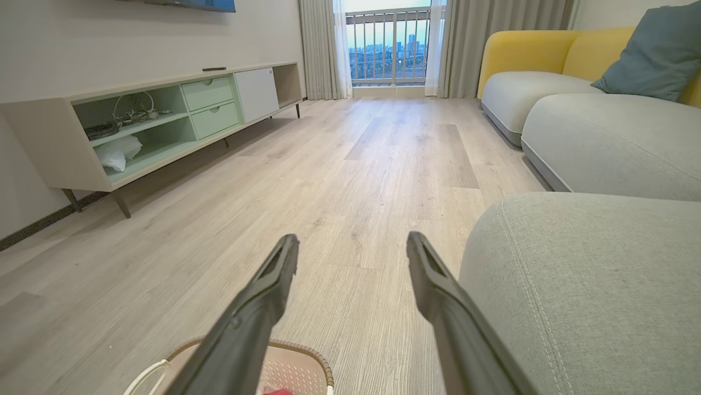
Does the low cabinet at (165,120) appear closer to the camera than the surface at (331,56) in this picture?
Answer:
yes
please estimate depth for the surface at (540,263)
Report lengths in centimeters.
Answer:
31.7
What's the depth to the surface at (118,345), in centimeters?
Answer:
64.4
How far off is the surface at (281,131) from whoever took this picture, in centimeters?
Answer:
235.5
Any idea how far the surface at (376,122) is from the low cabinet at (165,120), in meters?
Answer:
1.648
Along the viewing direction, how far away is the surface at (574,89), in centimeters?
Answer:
143.7
